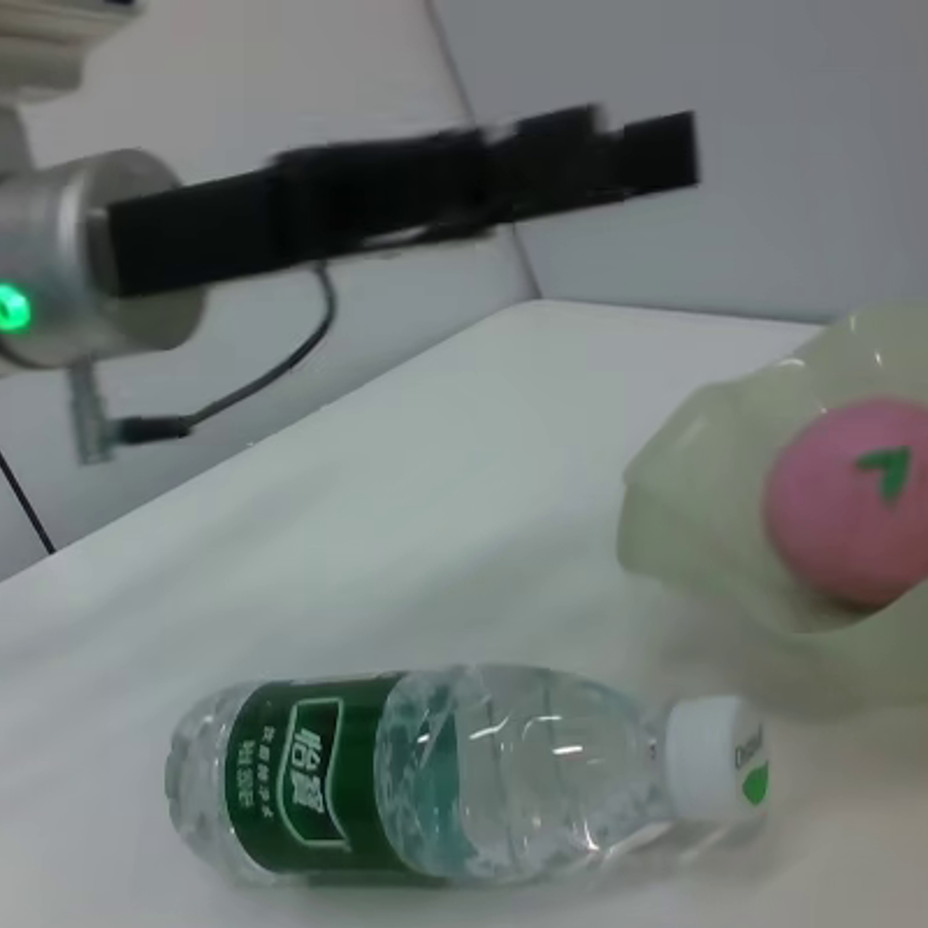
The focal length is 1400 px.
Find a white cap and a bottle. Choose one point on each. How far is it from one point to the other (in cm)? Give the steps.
White cap: at (718, 759), depth ≈ 34.7 cm
Bottle: at (490, 776), depth ≈ 37.7 cm
Difference across the image ≈ 5.4 cm
Depth difference = 37.7 - 34.7 = 3.0 cm
Total distance = sqrt(difference across the image^2 + depth difference^2) = sqrt(5.4^2 + 3.0^2) = 6.2 cm
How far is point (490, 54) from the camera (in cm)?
80.6
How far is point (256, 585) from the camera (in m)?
0.667
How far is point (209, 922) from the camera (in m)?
0.439
